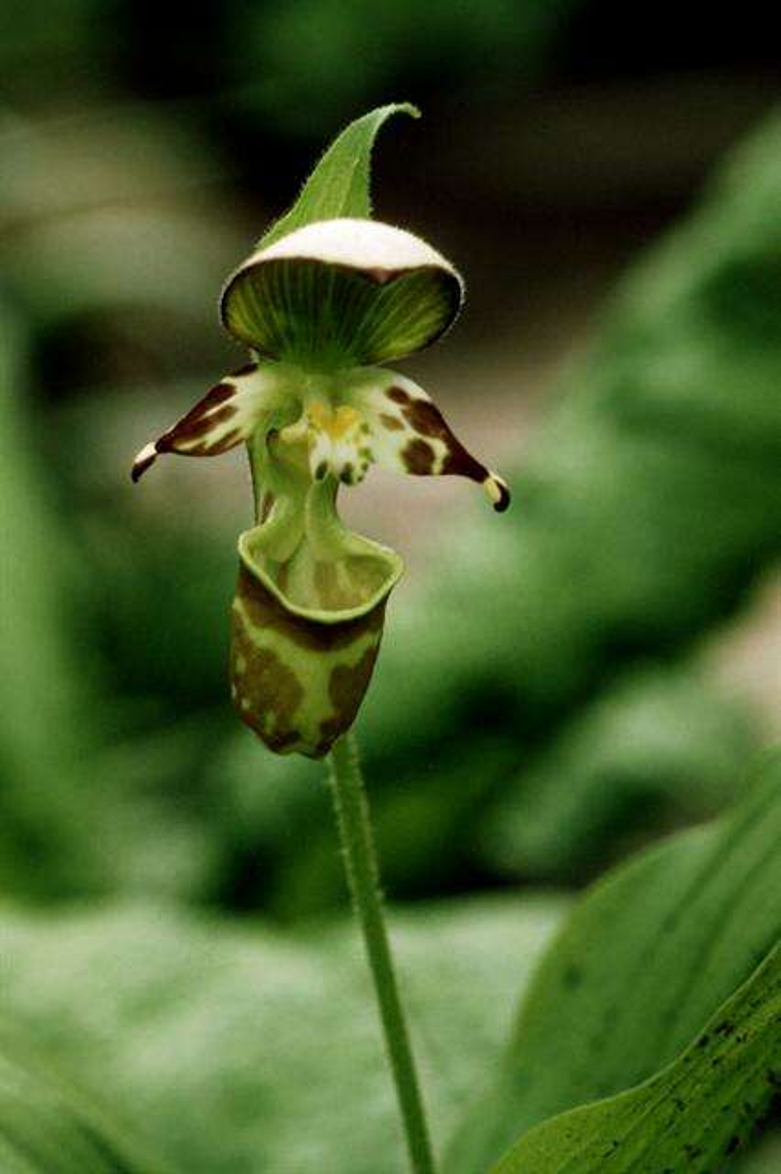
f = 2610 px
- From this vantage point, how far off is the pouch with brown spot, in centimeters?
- 21.0cm
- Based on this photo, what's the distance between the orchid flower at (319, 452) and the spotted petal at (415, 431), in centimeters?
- 0.8cm
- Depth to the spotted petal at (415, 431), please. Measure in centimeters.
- 21.9cm
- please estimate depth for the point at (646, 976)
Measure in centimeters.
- 24.4cm
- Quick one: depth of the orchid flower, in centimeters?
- 21.8cm
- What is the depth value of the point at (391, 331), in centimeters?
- 21.7cm
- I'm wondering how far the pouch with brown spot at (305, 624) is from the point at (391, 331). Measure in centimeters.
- 2.6cm
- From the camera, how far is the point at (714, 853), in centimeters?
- 23.7cm
